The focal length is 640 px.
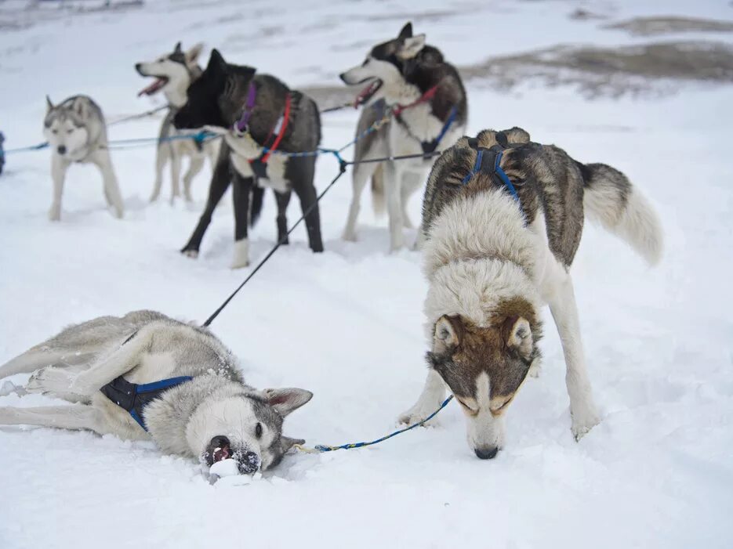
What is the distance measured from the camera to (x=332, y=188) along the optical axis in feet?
30.6

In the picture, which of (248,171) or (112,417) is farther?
(248,171)

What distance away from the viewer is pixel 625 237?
3.90 meters

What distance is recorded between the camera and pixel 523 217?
291cm

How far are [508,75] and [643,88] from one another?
3.77 meters

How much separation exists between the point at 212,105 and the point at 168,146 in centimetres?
400

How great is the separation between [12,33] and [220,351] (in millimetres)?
29496

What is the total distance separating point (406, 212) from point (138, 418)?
4.99 meters

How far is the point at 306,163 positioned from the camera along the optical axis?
6054mm

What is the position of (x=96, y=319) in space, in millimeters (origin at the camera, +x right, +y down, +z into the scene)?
(-1525, 257, 3610)

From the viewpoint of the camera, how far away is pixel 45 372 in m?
3.13

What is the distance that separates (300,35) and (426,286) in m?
23.5

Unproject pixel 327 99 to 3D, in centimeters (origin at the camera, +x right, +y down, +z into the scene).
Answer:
(-103, -459, 1686)

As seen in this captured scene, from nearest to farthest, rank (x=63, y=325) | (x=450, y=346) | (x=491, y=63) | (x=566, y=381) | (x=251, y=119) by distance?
(x=450, y=346)
(x=566, y=381)
(x=63, y=325)
(x=251, y=119)
(x=491, y=63)

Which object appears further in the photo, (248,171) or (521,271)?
(248,171)

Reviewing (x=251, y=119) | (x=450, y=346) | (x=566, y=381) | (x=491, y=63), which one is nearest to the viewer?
(x=450, y=346)

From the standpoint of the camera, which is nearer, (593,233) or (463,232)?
(463,232)

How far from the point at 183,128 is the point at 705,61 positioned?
710 inches

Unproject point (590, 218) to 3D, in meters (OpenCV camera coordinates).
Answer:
(1.34, -0.33, 3.86)

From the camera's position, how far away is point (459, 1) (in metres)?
31.4

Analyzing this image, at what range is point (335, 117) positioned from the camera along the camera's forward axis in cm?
1591

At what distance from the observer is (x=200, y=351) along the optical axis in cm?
326

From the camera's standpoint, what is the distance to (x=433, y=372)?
325 centimetres
